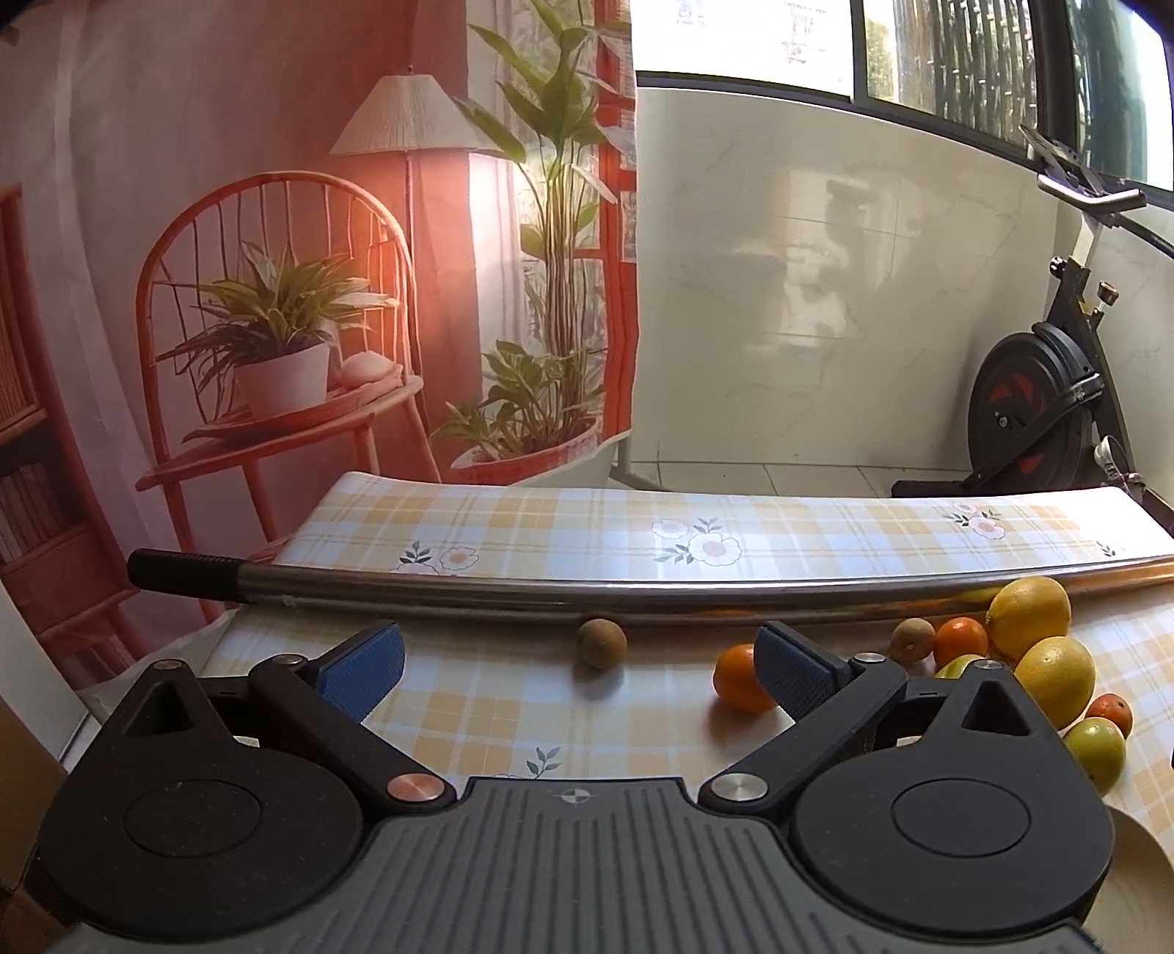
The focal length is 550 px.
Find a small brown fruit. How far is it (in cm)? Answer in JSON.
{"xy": [601, 637], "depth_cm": 28.7}
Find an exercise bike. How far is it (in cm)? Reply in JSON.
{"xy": [1045, 422], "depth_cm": 89.1}
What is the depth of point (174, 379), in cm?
55.4
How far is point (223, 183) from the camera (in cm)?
49.3
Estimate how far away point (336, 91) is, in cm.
52.8
